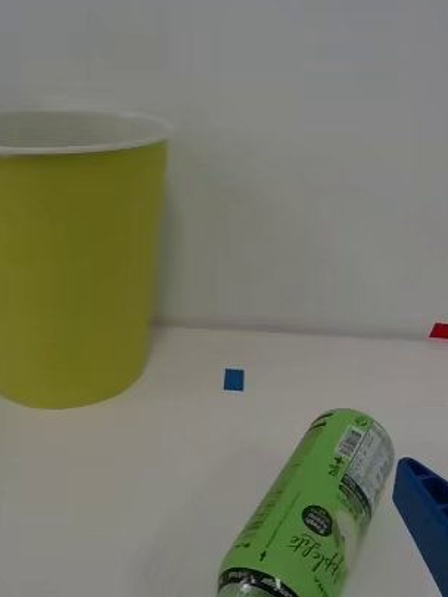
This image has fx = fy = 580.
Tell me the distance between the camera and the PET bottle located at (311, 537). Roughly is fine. approximately 31 centimetres
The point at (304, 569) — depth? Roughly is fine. approximately 29 centimetres
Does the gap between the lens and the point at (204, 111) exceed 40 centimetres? yes
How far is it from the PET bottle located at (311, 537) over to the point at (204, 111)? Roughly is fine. approximately 39 centimetres
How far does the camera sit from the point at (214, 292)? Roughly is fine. approximately 64 centimetres
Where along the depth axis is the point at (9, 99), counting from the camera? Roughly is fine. approximately 55 centimetres
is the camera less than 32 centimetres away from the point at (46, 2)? no
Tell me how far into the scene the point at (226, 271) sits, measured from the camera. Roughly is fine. approximately 62 centimetres
